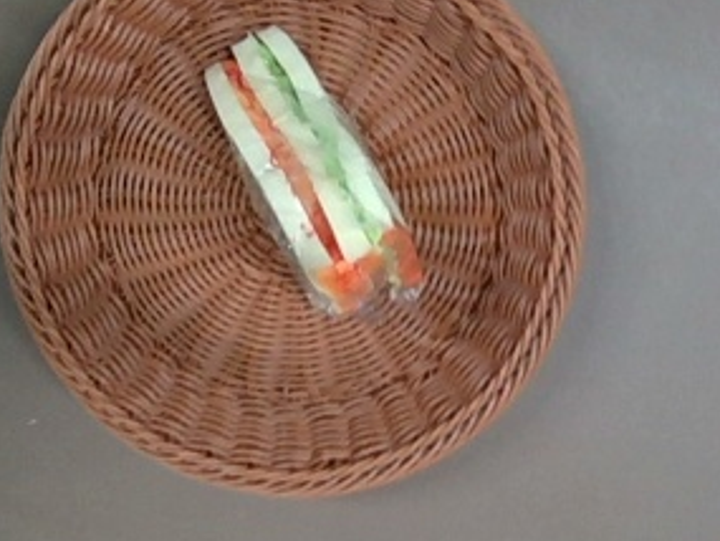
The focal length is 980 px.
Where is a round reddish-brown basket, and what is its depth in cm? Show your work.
Location: (160, 297)
Edges: (1, 200), (582, 200)
Size in the image = 582 - 1 = 581 px
True size ≈ 28.9 cm
Depth = focal length × true size / size in the image = 980 × 28.9 / 581 = 48.7 cm
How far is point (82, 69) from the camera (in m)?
0.484
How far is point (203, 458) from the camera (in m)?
0.520
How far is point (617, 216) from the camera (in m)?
0.539
